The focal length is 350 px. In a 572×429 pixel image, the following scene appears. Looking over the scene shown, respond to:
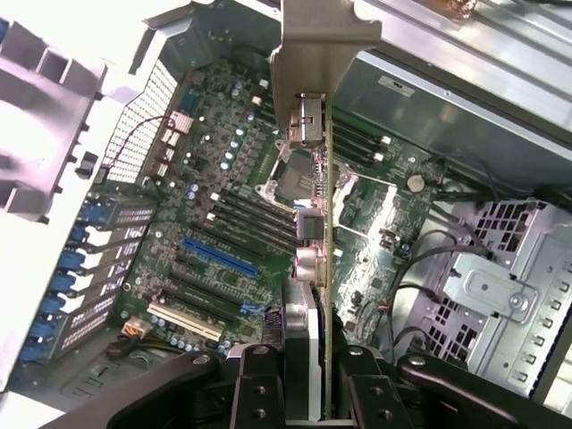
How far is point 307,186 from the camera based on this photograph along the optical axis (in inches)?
15.56

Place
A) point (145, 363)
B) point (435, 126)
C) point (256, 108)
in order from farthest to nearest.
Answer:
point (256, 108), point (145, 363), point (435, 126)

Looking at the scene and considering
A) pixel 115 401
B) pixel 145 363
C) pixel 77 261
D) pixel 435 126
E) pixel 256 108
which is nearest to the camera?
pixel 115 401

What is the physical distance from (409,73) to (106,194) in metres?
0.26

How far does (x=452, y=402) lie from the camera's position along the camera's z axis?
0.09 m

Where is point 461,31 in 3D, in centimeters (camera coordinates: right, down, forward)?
(21.5, -22.8, 42.5)

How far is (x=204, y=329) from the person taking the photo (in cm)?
38.5

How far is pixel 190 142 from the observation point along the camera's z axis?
393 mm

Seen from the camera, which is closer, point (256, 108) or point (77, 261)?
point (77, 261)

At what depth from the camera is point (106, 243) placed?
307 mm

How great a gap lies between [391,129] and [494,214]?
14.9cm

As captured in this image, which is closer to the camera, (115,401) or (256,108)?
(115,401)

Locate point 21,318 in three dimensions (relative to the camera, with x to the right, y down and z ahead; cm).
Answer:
(-18.8, 7.1, 24.8)

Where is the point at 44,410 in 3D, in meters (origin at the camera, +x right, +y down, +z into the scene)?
(-0.175, 0.140, 0.253)

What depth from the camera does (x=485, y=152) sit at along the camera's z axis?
328 mm

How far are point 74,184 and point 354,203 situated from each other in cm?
27.2

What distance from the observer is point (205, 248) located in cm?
38.8

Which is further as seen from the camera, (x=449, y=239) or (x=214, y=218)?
(x=449, y=239)

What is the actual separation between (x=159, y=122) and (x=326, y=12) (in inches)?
11.89

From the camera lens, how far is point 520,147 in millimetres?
278

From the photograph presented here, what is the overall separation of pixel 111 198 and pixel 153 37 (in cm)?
13.0

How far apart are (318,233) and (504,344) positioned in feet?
0.99

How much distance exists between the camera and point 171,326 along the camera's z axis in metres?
0.39
